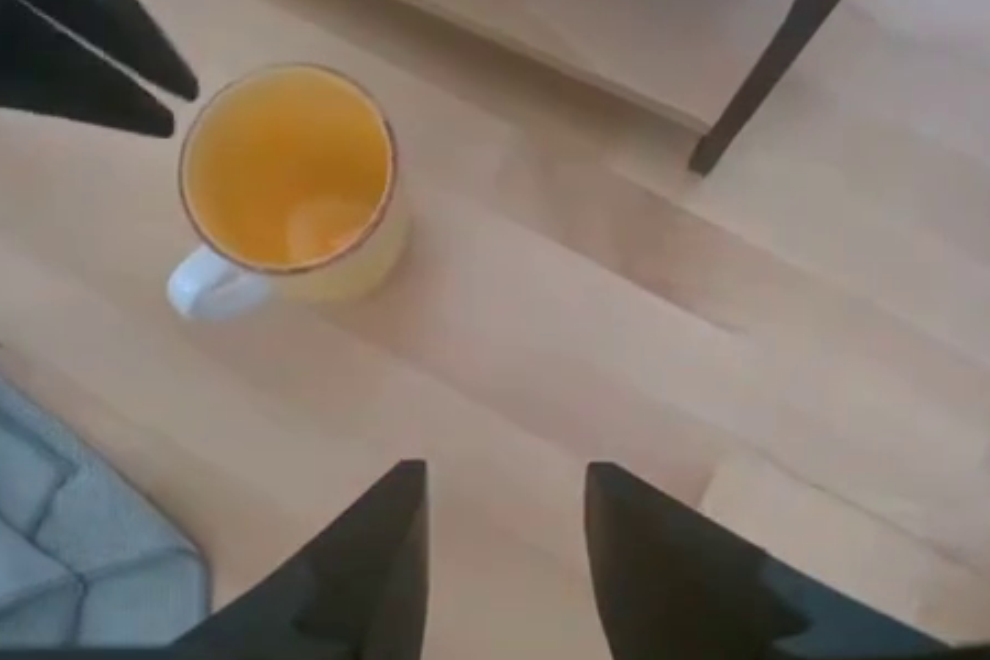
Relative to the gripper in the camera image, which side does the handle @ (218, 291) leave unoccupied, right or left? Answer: Right.
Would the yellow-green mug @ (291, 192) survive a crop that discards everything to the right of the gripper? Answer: Yes.
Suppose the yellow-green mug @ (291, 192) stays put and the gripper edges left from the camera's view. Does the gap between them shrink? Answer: Yes.
